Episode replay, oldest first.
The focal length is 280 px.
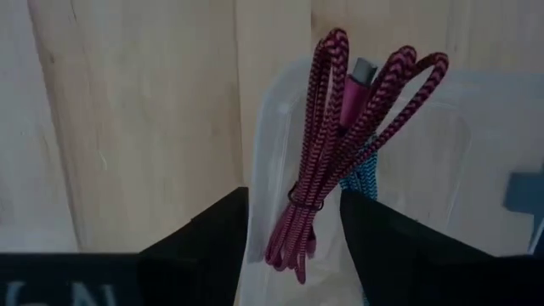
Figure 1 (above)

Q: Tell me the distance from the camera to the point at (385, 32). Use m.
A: 0.170 m
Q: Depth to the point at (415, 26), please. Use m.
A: 0.168 m
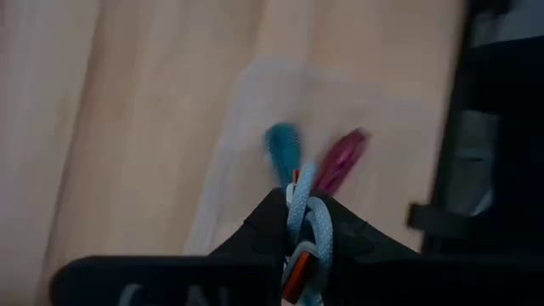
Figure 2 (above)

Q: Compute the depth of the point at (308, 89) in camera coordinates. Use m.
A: 0.263 m
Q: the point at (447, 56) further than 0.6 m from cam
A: No
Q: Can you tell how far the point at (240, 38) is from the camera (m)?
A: 0.253 m
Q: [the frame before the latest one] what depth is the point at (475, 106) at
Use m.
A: 0.177 m
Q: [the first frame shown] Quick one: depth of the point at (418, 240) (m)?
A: 0.066 m
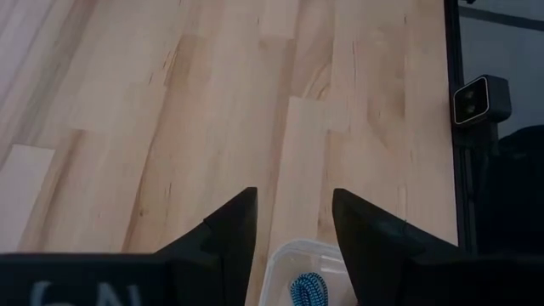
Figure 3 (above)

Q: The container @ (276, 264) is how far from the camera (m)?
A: 0.269 m
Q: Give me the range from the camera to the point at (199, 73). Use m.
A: 0.319 m
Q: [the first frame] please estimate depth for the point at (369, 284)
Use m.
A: 0.083 m
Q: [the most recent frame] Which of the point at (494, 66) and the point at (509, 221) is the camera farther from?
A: The point at (494, 66)
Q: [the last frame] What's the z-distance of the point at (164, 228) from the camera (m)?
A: 0.268 m
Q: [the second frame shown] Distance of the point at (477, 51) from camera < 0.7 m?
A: Yes
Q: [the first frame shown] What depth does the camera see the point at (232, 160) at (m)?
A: 0.194 m
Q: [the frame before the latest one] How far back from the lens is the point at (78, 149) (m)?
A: 0.234 m
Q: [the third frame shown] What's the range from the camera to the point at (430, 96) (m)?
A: 0.342 m
